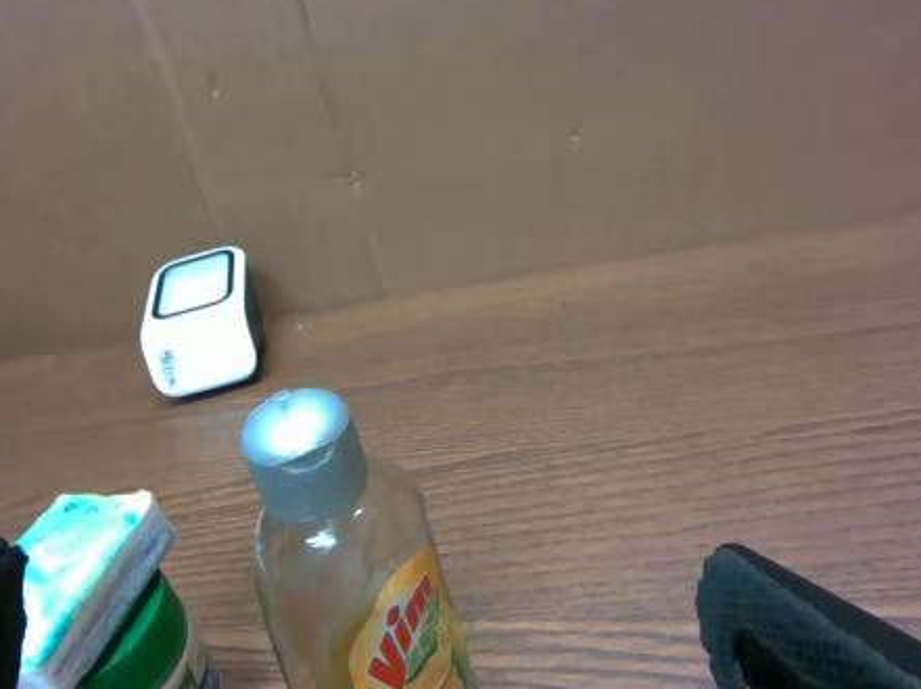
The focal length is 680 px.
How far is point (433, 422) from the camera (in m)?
0.451
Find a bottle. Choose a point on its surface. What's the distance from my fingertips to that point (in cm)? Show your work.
Where the fingertips would meet: pixel (374, 575), depth ~ 9.5 cm
Bottle: pixel (351, 589), depth ~ 18.6 cm
Ahead = object depth - fingertip depth = 18.6 - 9.5 = 9.1 cm
Right of the fingertips ~ -0.7 cm
Down from the fingertips ~ 3.7 cm
Total distance = sqrt(ahead**2 + right**2 + down**2) = sqrt(9.1**2 + (-0.7)**2 + 3.7**2) = 9.8 cm
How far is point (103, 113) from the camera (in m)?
0.626
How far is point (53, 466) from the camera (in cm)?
52.9
